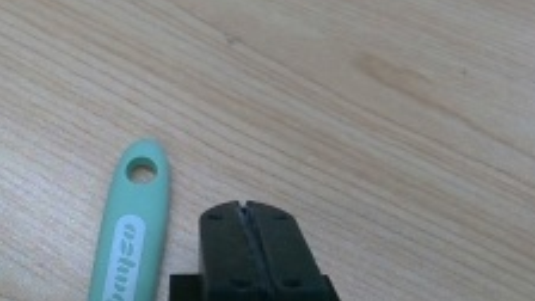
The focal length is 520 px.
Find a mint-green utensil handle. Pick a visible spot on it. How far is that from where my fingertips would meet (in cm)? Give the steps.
Where the fingertips would meet: at (238, 242), depth ≈ 11.2 cm
Mint-green utensil handle: at (125, 273), depth ≈ 11.7 cm
Ahead = object depth − fingertip depth = 11.7 − 11.2 = 0.5 cm
Right of the fingertips ≈ -2.5 cm
Down from the fingertips ≈ 0.7 cm
Straight-line distance = √(ahead² + right² + down²) = √(0.5² + (-2.5)² + 0.7²) = 2.6 cm
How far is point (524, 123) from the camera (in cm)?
13.8
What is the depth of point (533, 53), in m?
0.145
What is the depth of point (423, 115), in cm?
13.9
